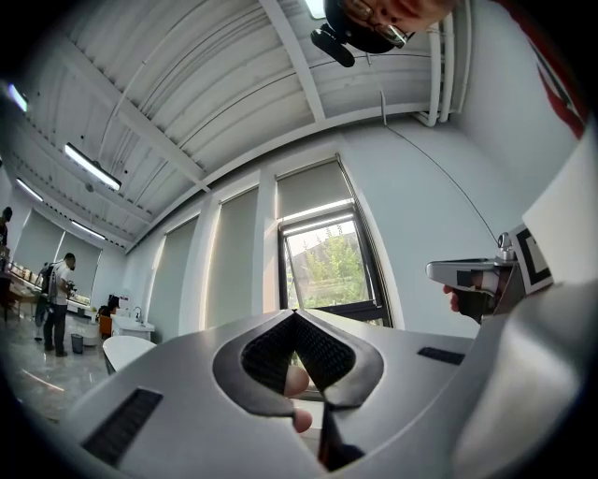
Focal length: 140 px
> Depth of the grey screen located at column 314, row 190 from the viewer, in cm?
130.4
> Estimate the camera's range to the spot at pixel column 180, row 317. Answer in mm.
1096
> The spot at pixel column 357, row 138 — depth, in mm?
1135
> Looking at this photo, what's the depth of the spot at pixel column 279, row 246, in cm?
122.9
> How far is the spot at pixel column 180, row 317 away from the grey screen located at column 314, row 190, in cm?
187.8
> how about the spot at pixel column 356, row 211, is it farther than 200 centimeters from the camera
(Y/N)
N.
